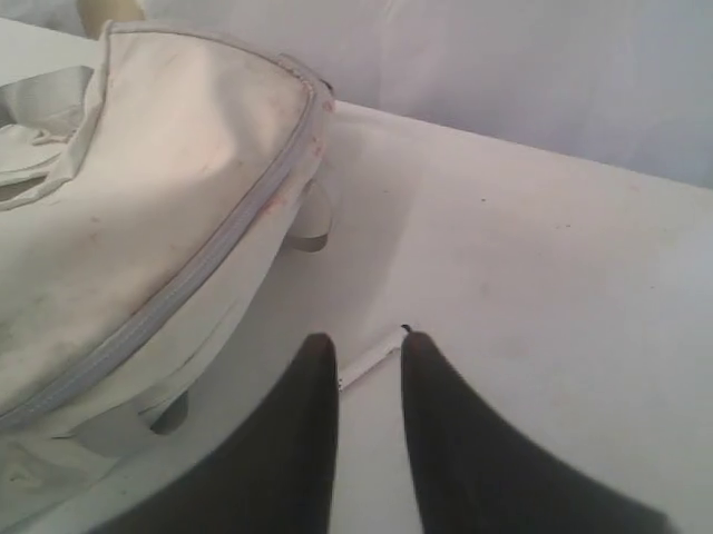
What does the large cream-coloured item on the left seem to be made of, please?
It seems to be made of fabric or a similar soft material.

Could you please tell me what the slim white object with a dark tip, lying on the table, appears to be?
It appears to be a marker or pen.

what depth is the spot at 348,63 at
73.6 centimetres

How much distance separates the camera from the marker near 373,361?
43.6 centimetres

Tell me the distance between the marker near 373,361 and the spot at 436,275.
11.2 centimetres

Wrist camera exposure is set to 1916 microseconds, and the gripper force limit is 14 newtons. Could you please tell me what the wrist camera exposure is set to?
The wrist camera exposure is set to 1916 microseconds.

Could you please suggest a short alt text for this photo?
Gripper above a pale tabletop

